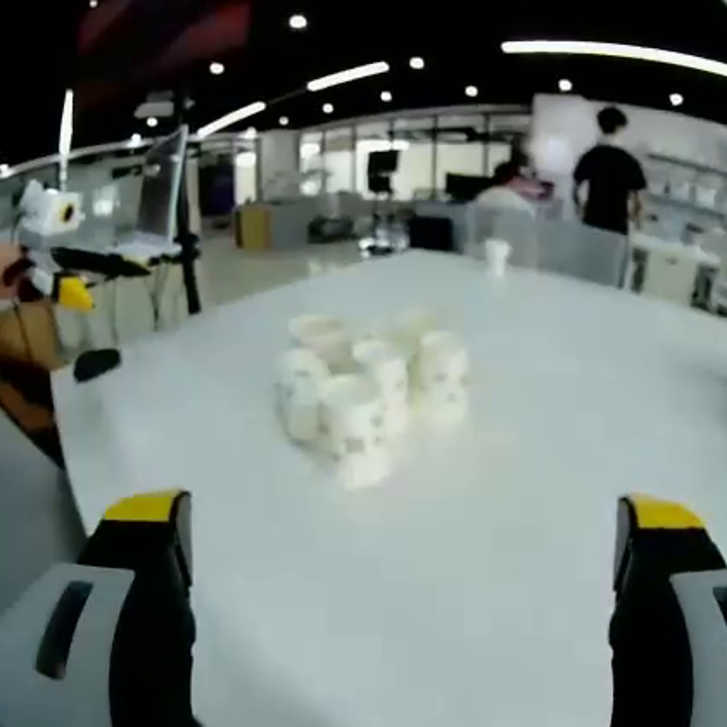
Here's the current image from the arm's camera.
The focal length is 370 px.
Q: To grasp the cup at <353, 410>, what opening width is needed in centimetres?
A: The cup at <353, 410>: about 5.5 cm.
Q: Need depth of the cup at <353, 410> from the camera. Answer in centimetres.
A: Maybe 28.7 cm.
